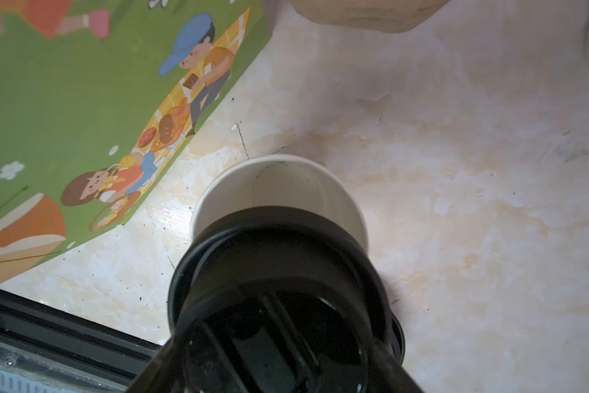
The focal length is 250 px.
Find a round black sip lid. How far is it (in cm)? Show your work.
Pixel: (278, 305)
Opposite edges: (188, 251), (365, 392)
Size in the image = sqrt((365 - 188)^2 + (392 - 251)^2) = 226 px
Physical size: about 7.5 cm
Depth = focal length * physical size / size in the image = 250 * 7.5 / 226 = 8.3 cm
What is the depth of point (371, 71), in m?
0.203
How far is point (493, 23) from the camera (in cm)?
18.8
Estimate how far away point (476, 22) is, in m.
0.189
